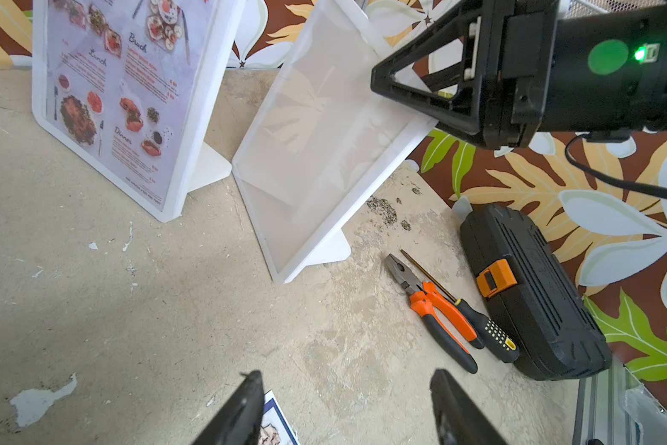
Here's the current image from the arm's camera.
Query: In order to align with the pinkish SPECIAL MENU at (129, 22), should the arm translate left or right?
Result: For the pinkish SPECIAL MENU at (129, 22), it's left.
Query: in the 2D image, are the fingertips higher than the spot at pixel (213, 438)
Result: Yep.
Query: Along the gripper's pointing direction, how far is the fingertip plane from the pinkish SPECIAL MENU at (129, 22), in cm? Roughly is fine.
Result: Approximately 19 cm.
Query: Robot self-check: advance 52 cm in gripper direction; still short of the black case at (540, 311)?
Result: nope
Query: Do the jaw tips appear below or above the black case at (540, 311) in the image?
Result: In the image, the jaw tips are below the black case at (540, 311).
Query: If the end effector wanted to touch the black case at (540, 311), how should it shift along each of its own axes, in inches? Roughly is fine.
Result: Go 9 in right, 7 in down and 9 in forward.
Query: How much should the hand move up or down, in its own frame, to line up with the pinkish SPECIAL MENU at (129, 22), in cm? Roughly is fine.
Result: The gripper should go 12 cm up.
